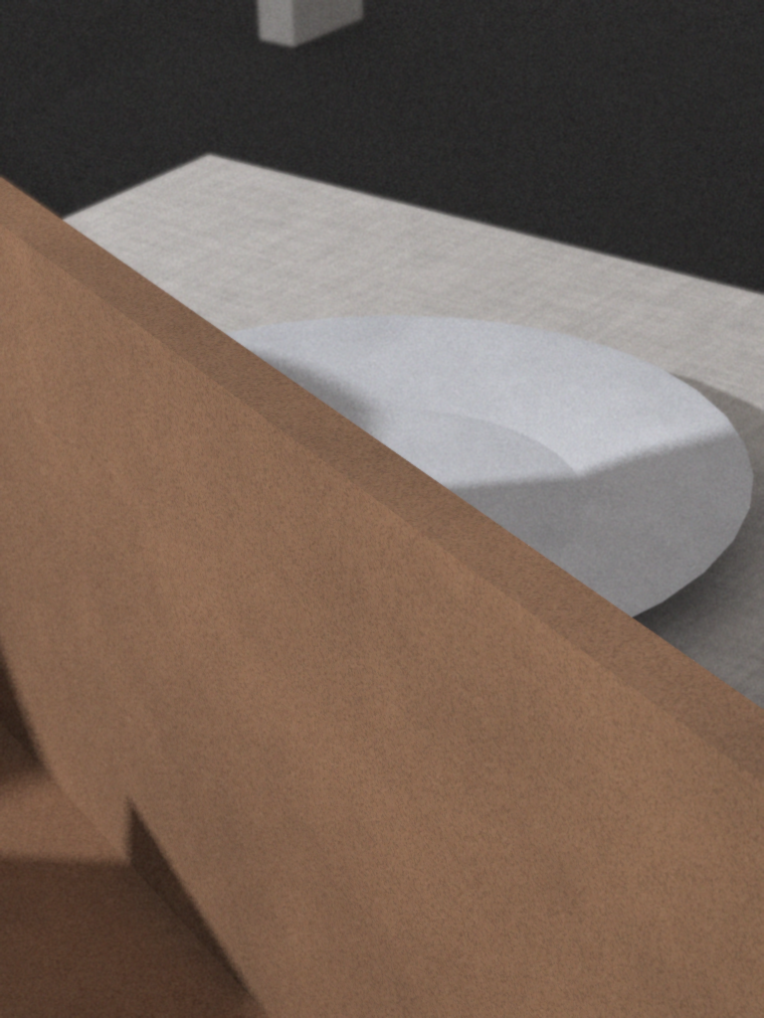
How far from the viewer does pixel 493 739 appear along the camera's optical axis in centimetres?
46.7

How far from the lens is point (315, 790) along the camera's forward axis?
21.44 inches

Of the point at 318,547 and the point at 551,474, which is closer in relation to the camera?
the point at 318,547

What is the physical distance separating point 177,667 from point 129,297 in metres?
0.09

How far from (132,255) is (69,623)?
16.13 inches

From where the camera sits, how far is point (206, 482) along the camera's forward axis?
0.55 m

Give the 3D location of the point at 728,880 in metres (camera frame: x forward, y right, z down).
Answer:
(0.410, 0.056, 0.060)

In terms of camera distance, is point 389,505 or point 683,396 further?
point 683,396

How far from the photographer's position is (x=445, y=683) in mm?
477

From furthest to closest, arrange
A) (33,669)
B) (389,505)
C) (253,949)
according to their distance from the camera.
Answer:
(33,669)
(253,949)
(389,505)

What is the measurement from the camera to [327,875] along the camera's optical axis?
552mm

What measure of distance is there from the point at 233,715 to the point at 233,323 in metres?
0.42

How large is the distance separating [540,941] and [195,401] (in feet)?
0.47

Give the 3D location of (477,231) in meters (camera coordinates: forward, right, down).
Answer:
(1.048, 0.039, -0.114)

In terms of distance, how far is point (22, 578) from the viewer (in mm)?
674

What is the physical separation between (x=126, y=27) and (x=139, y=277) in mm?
3238

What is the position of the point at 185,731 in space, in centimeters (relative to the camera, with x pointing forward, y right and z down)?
(60.2, -4.6, 5.3)

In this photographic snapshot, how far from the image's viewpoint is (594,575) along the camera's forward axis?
0.77 m

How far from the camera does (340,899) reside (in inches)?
21.63

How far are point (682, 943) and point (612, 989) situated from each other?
31 mm

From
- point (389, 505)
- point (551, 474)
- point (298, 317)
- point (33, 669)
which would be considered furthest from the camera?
point (298, 317)

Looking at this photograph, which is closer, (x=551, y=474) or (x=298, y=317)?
(x=551, y=474)

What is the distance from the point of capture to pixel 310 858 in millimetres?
557
